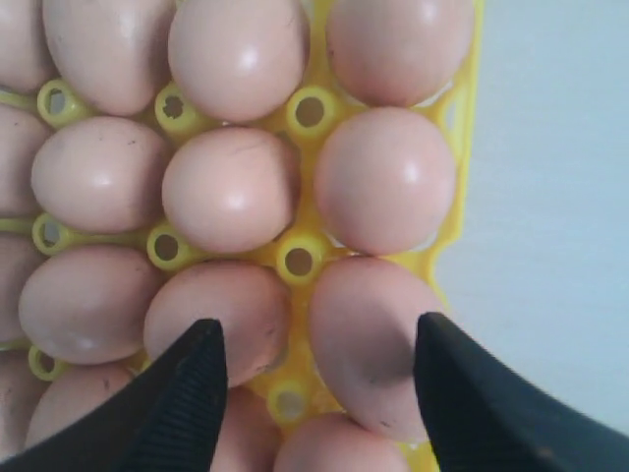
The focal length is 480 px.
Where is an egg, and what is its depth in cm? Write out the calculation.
Location: (385, 172)
Opposite edges: (384, 108), (384, 254)
Apparent span = 254 - 108 = 146 px
Real span ~ 4.3 cm
Depth = focal length * real span / apparent span = 480 * 4.3 / 146 = 14.1 cm
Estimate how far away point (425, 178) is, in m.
0.134
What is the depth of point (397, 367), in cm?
13.2
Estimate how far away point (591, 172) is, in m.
0.188
